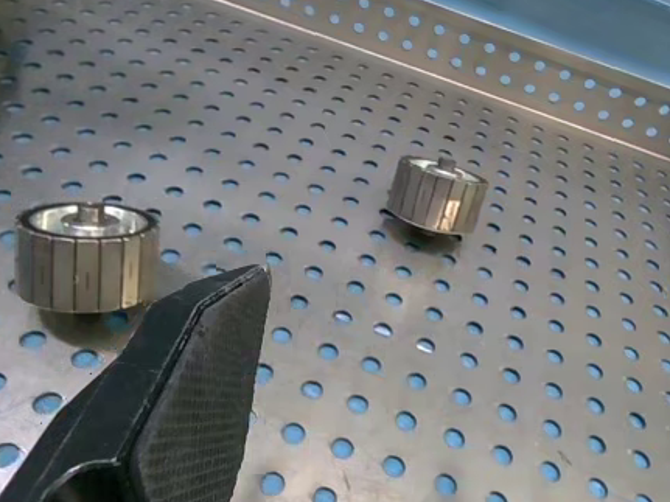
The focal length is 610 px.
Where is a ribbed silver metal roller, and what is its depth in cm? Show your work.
Location: (89, 255)
Edge pixels: (87, 204), (87, 311)
Size in the image = 311 - 204 = 107 px
Real size ≈ 2.9 cm
Distance from the camera = focal length × real size / size in the image = 610 × 2.9 / 107 = 16.5 cm
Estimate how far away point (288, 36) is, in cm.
34.6
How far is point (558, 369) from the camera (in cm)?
20.7
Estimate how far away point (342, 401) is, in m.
0.173
